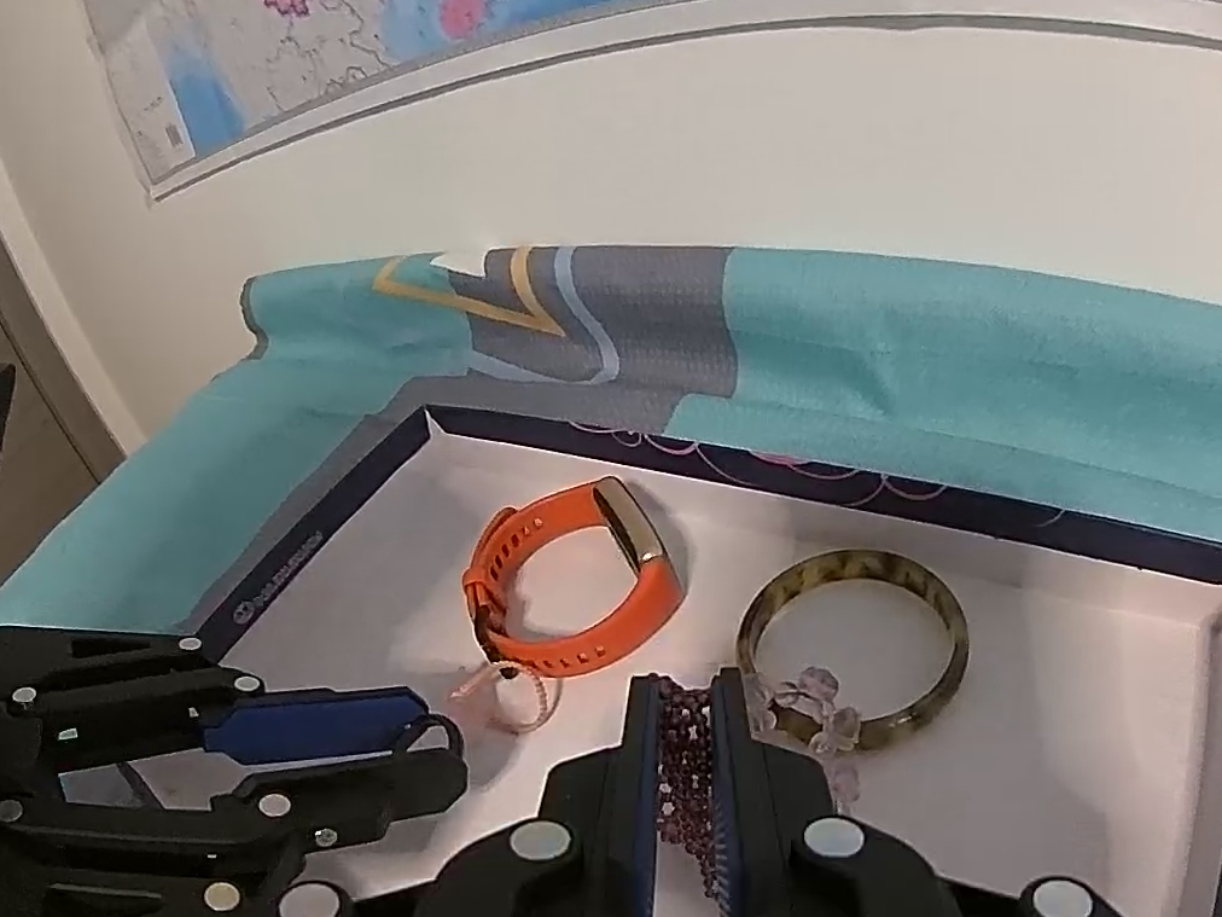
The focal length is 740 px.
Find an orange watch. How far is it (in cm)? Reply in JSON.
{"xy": [589, 505], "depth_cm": 24.3}
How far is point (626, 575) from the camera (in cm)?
23.3
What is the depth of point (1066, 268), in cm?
23.0
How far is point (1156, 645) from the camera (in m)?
0.167
